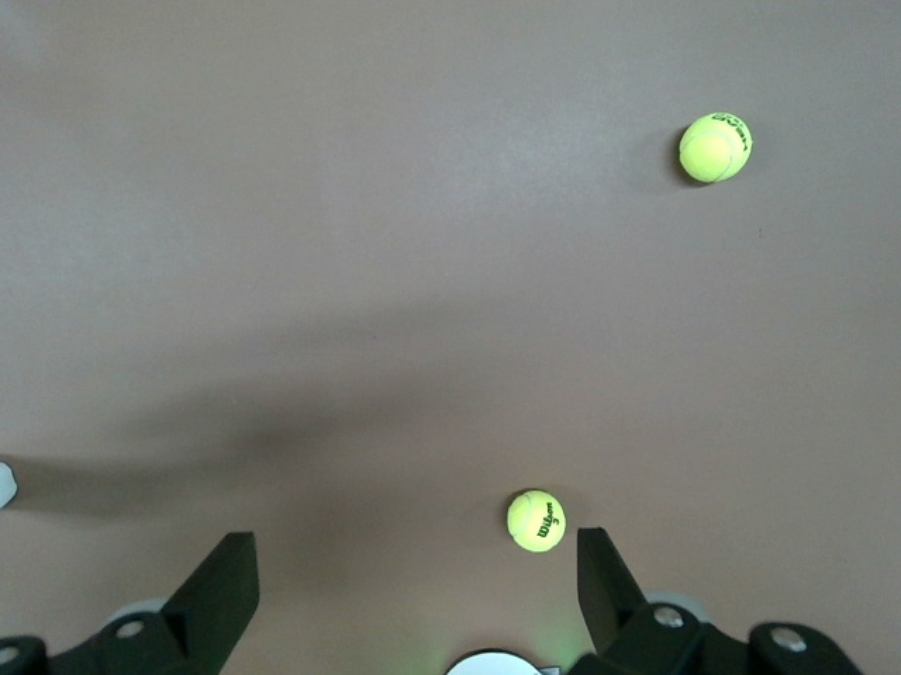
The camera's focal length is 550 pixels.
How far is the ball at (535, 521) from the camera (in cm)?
60.3
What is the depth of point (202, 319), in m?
0.627
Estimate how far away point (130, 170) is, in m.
0.592
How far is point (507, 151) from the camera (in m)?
0.581
